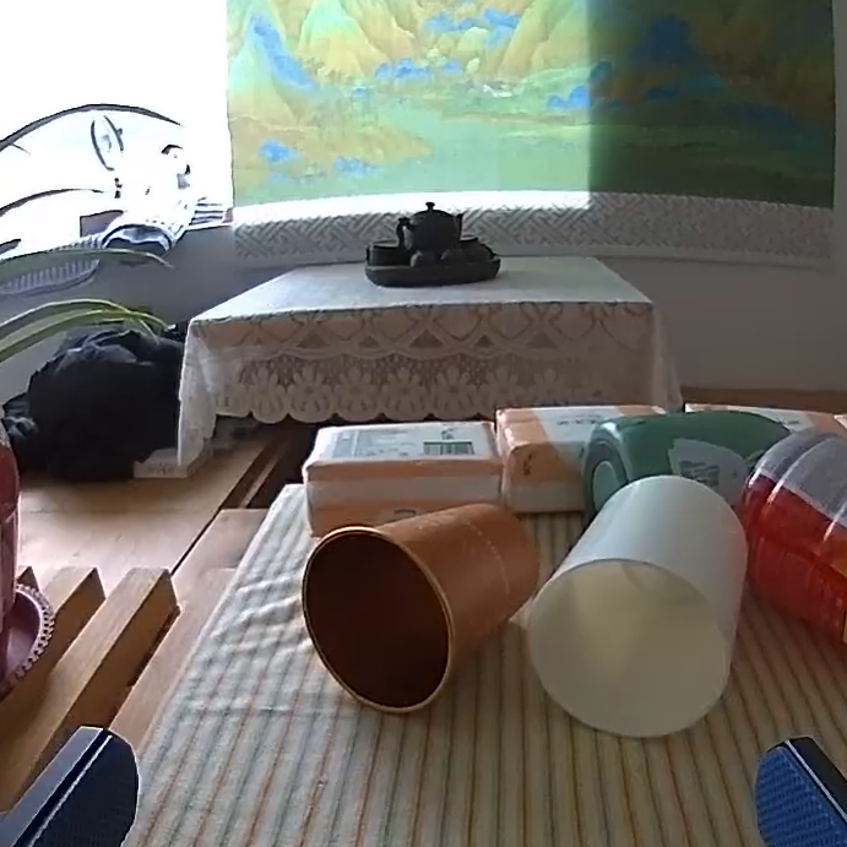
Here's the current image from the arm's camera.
[request] in this photo, which way does the white cup at (630, 630) have to slide to end up at the plain brown cup at (406, 597): right or left?
[reply] left
[request] The green canister is the target. Which way does the plain brown cup at (406, 597) have to move in the image to reach it, right or left?
[reply] right
[request] Is the white cup at (630, 630) too wide to fit between the fingers when they open to 0.1 meters? True or false?
[reply] False
[request] To reach the green canister, which vertical direction in the picture must the white cup at (630, 630) travel?
[reply] up
[request] Looking at the picture, is the plain brown cup at (406, 597) down or up from the green canister? Just say which.
[reply] down
